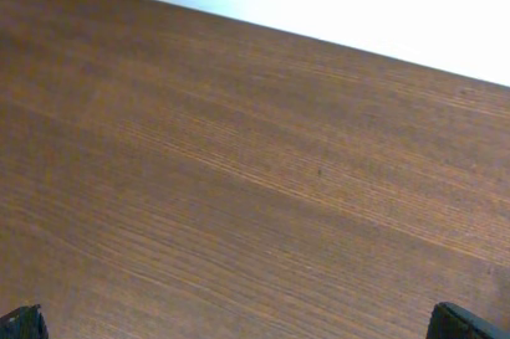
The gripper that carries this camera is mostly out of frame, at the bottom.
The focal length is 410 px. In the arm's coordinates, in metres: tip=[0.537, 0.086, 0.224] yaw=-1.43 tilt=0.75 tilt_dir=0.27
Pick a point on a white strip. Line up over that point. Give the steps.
White strip: at (402, 10)
Spot straight below the gripper: (273, 311)
Error right in the image ≈ 0.103 m
Error up in the image ≈ 0.224 m
Image right, in the arm's axes = (cos(yaw), sin(yaw)) = (cos(-1.43), sin(-1.43)) = (0.140, -0.990)
Image up, in the arm's axes = (-sin(yaw), cos(yaw)) = (0.990, 0.140)
Move = error right · image right + error up · image up = 0.103 · (0.140, -0.990) + 0.224 · (0.990, 0.140) = (0.236, -0.071) m
Goal = tip + move = (0.537, 0.086) + (0.236, -0.071) = (0.773, 0.015) m
Distance to move = √(0.236² + (-0.071)²) = 0.246 m
Lined up before moving (within 0.02 m)? 0.246 ≥ 0.02, so no
